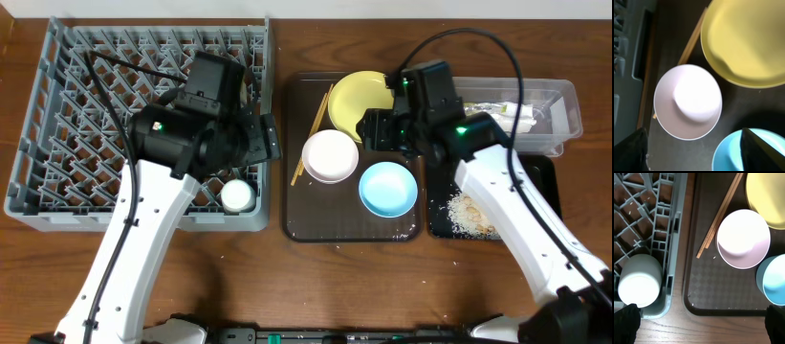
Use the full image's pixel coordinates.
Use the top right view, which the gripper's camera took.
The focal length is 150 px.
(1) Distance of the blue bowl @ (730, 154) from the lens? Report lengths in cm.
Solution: 25.7
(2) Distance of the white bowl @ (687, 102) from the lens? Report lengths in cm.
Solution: 29.3
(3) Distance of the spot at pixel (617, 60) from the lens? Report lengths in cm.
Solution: 27.7
